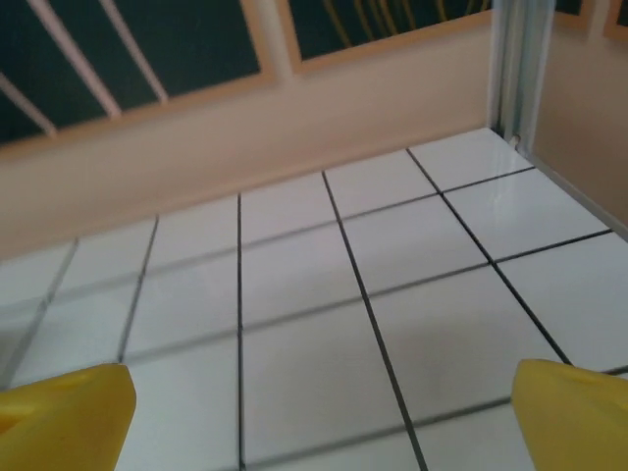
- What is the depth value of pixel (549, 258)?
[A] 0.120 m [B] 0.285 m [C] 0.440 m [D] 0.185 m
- B
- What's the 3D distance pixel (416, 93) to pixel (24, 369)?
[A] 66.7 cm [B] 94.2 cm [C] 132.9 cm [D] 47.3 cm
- D
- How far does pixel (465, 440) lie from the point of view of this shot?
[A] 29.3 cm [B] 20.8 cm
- B
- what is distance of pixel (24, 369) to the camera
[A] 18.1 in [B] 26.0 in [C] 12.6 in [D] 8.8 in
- C
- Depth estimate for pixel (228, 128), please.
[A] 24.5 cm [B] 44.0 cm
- B
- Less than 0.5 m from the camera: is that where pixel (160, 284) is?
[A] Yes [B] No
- A
